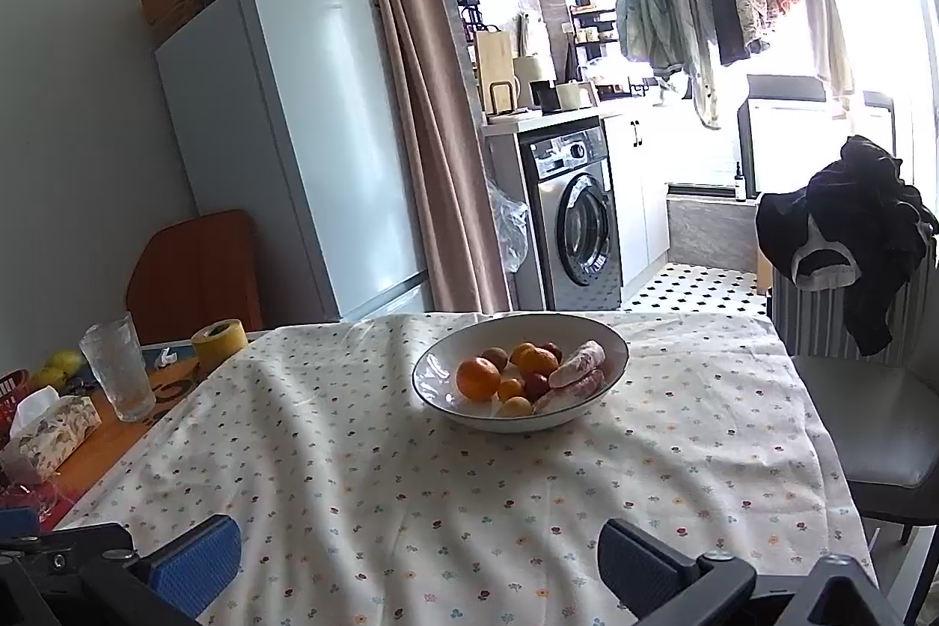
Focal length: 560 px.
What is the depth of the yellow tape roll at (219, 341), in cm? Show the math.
Actual size ≈ 8.1 cm
Edges: (196, 357), (242, 324)
Size in the image = √((242 - 196)² + (357 - 324)²) = 57 px
Depth = focal length × actual size / size in the image = 560 × 8.1 / 57 = 79.6 cm
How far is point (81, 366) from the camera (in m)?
0.918
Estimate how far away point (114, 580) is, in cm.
7.6
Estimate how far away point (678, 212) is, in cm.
254.1
